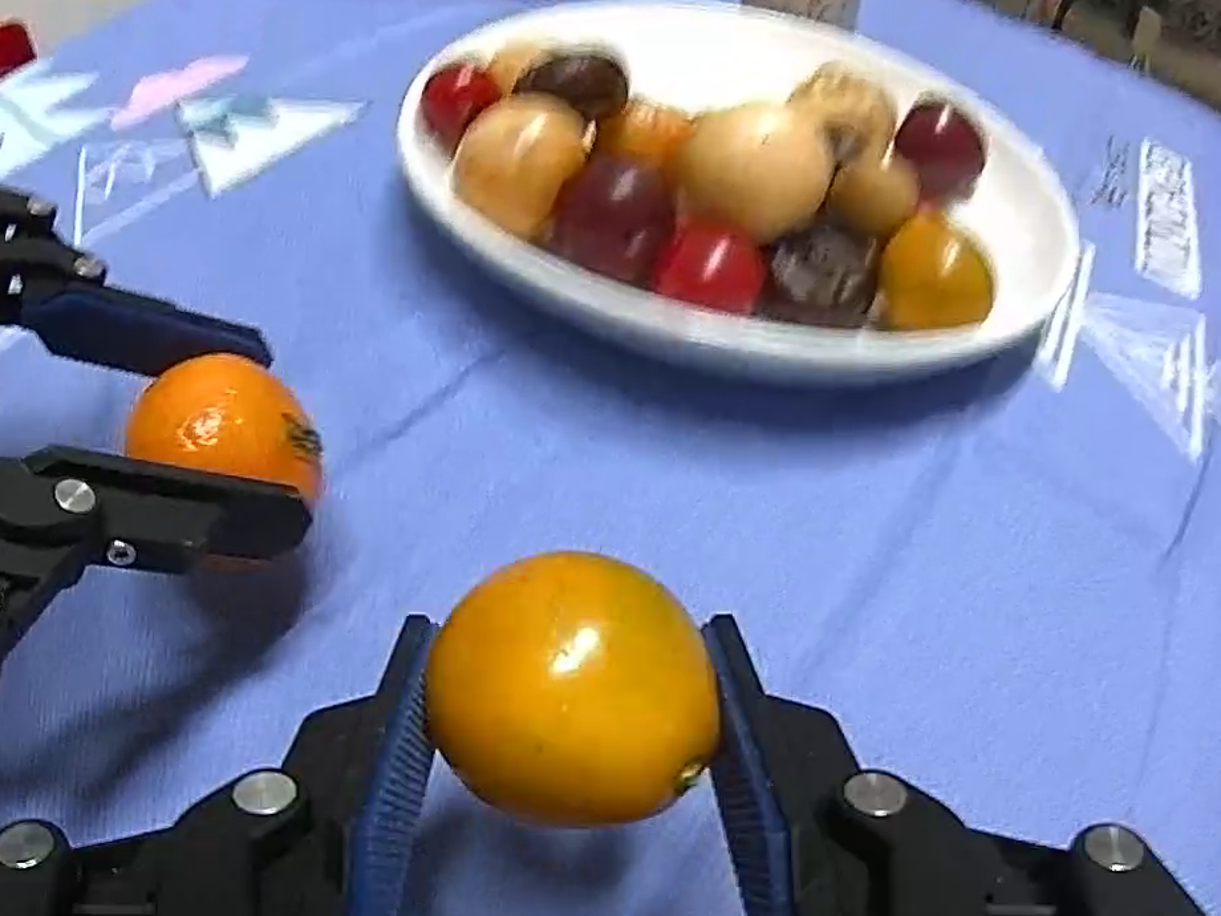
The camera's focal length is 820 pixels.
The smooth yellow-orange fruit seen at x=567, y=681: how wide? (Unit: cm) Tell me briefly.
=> About 3.8 cm across.
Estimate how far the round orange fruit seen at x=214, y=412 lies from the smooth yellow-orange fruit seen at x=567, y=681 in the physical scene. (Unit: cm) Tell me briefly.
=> Just about 9.7 cm.
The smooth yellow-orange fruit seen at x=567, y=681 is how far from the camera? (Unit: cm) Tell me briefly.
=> Roughly 9.4 cm from the viewpoint.
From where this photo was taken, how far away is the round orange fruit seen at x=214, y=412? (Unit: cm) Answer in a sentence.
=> The depth is 15.2 cm.
